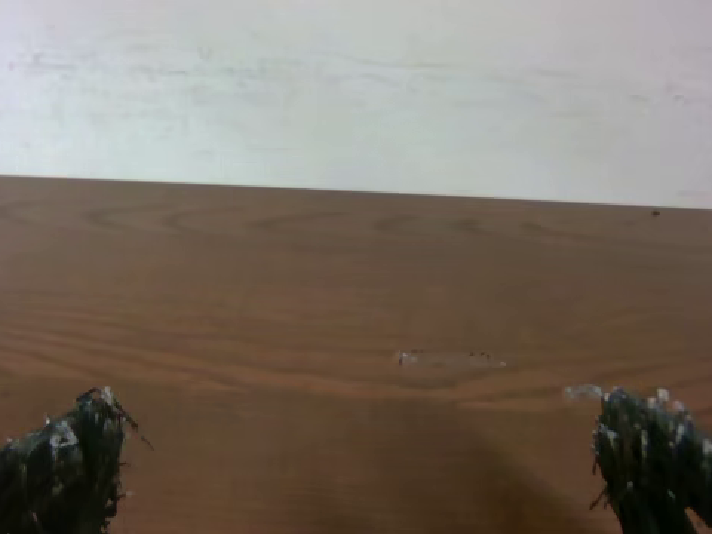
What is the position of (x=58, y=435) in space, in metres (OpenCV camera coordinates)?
(-0.047, 0.027, 0.075)

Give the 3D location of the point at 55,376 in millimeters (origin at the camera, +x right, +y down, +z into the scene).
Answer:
(-209, 76, 328)

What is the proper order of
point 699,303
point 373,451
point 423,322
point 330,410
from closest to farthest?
point 373,451
point 330,410
point 423,322
point 699,303

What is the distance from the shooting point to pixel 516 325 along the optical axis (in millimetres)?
392

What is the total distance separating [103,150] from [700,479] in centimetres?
67.7

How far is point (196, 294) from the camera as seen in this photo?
0.415 m

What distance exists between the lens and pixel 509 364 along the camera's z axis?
0.354 meters

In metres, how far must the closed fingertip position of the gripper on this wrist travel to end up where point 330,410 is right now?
0.225

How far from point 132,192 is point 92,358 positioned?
310 mm

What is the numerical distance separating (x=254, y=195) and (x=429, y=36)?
0.892 ft

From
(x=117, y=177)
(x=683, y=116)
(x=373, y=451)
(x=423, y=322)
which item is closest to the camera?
(x=373, y=451)

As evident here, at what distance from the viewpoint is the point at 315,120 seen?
0.570 m

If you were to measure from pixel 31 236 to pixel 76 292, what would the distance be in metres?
0.137

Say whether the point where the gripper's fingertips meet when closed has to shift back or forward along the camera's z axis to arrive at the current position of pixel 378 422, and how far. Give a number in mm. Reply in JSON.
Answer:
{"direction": "forward", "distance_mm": 210}

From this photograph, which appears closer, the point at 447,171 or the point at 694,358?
the point at 694,358

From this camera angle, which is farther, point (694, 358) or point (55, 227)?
point (55, 227)

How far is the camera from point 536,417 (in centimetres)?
31.1

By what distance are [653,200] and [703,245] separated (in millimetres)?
93

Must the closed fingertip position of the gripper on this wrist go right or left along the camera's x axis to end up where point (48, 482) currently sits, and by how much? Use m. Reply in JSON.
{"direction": "left", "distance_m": 0.046}

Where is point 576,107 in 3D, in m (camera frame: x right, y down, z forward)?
(0.248, -0.179, 0.542)

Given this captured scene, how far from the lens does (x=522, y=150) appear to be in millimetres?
571

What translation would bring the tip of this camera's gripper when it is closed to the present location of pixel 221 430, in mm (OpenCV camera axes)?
(-81, 67, 200)

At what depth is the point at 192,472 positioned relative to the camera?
26.9 centimetres

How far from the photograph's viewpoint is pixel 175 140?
1.942ft

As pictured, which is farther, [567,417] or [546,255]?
[546,255]

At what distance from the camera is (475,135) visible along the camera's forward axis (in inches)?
22.26

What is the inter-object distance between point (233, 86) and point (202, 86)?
0.123ft
